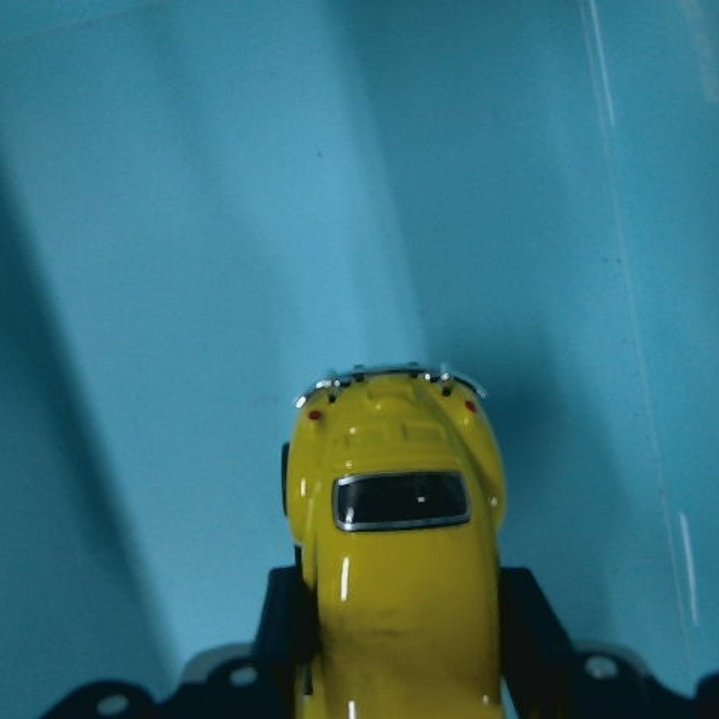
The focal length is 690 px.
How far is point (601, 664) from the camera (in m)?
0.112
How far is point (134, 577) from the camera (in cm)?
20.7
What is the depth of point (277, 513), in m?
0.207
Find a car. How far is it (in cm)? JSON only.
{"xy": [394, 480], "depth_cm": 13.4}
